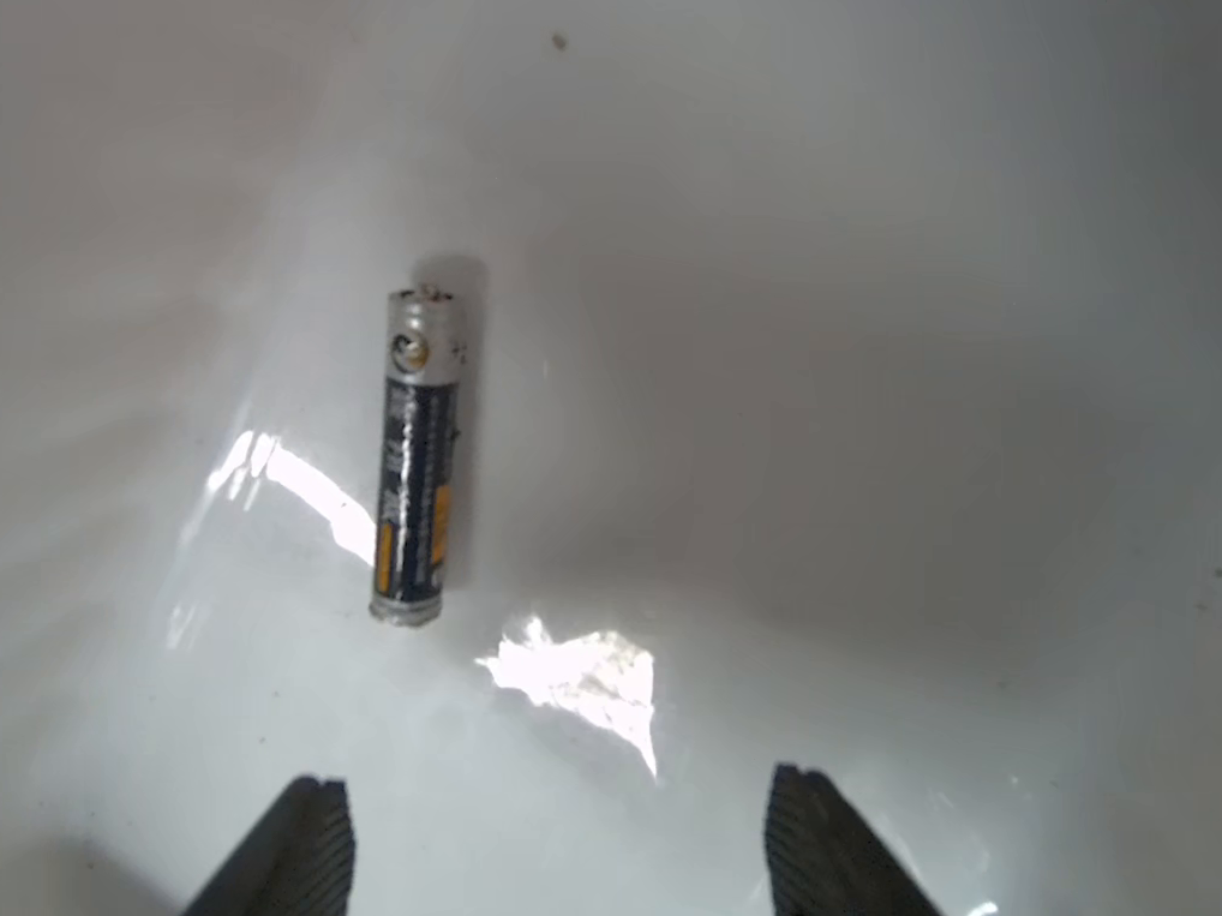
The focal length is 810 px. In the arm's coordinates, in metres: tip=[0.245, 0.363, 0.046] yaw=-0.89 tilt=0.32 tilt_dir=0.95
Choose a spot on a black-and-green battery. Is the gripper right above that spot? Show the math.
Black-and-green battery: pixel (423, 312)
Where the gripper would land: (582, 689)
Gap right in the image ~ -0.021 m
Gap up in the image ~ 0.053 m
Image right, in the arm's axes = (cos(yaw), sin(yaw)) = (cos(-0.89), sin(-0.89)) = (0.629, -0.777)
Image up, in the arm's axes = (-sin(yaw), cos(yaw)) = (0.777, 0.629)
Move = gap right * image right + gap up * image up = -0.021 * (0.629, -0.777) + 0.053 * (0.777, 0.629) = (0.028, 0.050) m
New position = tip + move = (0.245, 0.363) + (0.028, 0.050) = (0.273, 0.413) m
Length of the move = sqrt(0.028**2 + 0.050**2) = 0.057 m
Lined up (within 0.02 m)? 0.057 >= 0.02, so no
